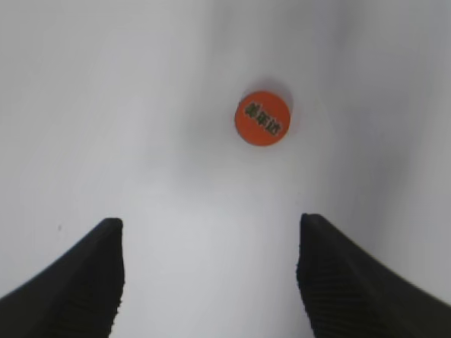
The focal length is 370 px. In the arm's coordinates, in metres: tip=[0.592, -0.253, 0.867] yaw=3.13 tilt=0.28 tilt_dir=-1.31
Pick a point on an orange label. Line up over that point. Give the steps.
Orange label: pixel (262, 117)
Where the gripper would land: (221, 189)
Gap right in the picture ≈ 0.021 m
Gap up in the picture ≈ 0.040 m
Picture right, in the arm's axes = (cos(yaw), sin(yaw)) = (cos(3.13), sin(3.13)) = (-1.000, 0.012)
Picture up, in the arm's axes = (-sin(yaw), cos(yaw)) = (-0.012, -1.000)
Move = gap right × picture right + gap up × picture up = 0.021 × (-1.000, 0.012) + 0.040 × (-0.012, -1.000) = (-0.021, -0.040) m
Goal = tip + move = (0.592, -0.253) + (-0.021, -0.040) = (0.571, -0.293) m
Length of the move = √((-0.021)² + (-0.040)²) = 0.045 m
Already lined up (within 0.02 m)? 0.045 ≥ 0.02, so no
